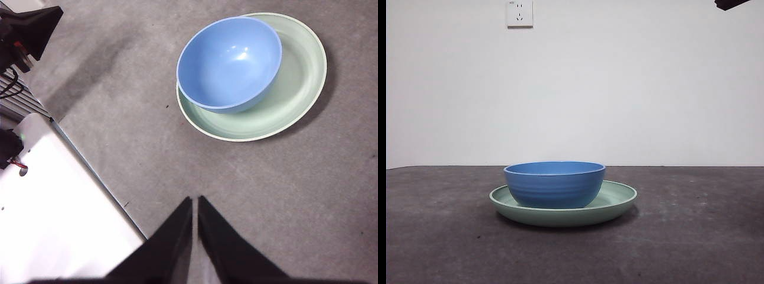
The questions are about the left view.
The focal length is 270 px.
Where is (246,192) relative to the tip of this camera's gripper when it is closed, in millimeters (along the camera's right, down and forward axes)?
(65, 33, 204)

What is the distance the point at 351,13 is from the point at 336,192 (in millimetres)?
252

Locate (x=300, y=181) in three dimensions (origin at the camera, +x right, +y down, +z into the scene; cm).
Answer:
(12.4, 4.7, 31.1)

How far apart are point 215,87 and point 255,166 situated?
0.428 feet

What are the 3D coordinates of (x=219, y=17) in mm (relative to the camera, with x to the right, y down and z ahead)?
(43, -208, 448)

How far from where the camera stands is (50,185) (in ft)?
1.425

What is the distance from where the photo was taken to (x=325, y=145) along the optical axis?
31.6 cm

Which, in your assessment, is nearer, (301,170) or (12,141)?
(301,170)

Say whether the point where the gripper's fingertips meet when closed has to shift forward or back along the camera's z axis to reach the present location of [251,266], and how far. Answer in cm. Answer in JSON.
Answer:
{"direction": "back", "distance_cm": 5.3}

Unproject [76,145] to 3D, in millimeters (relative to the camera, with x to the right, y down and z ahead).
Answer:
(-198, 7, 449)

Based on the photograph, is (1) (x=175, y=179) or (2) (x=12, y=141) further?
(2) (x=12, y=141)

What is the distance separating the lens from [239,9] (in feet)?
1.446

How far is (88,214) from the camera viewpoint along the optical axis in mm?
389

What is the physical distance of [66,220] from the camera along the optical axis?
39.9 cm

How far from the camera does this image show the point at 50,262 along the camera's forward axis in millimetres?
382

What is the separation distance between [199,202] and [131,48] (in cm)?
43.7

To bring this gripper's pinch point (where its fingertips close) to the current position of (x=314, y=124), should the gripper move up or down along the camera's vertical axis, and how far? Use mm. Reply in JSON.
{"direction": "up", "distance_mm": 51}

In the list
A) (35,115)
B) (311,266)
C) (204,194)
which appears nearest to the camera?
(311,266)

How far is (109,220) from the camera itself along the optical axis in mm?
375

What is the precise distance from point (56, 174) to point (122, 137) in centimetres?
12.7

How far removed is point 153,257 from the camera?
0.075 meters

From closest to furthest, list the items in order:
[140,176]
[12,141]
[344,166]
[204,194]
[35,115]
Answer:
[344,166]
[204,194]
[140,176]
[12,141]
[35,115]

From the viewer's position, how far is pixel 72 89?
505 millimetres

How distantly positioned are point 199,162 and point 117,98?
198mm

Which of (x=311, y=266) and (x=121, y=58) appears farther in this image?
(x=121, y=58)

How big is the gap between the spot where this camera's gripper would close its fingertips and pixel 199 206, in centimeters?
1.4

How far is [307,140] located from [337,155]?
0.037 meters
